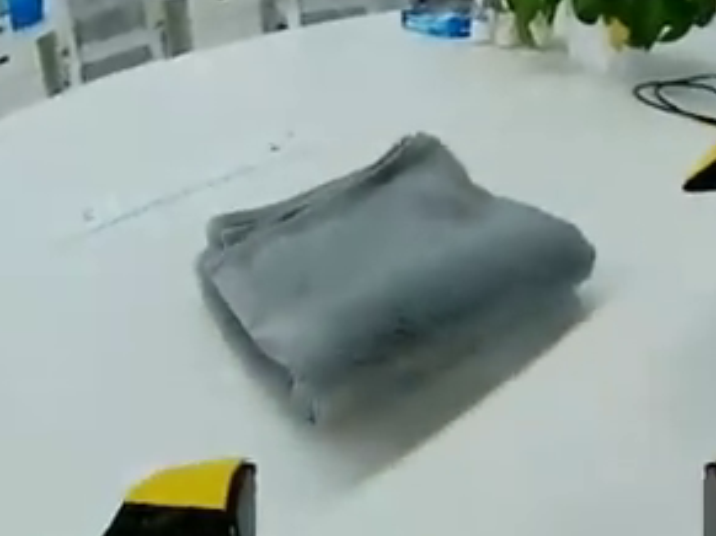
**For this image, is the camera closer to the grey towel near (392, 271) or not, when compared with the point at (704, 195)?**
yes

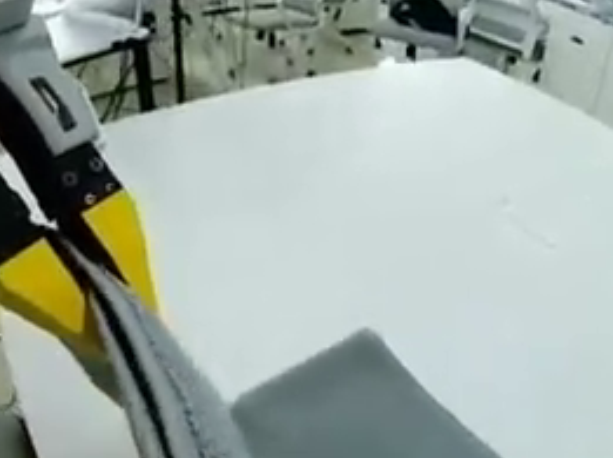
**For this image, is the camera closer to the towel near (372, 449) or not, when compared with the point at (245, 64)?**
yes

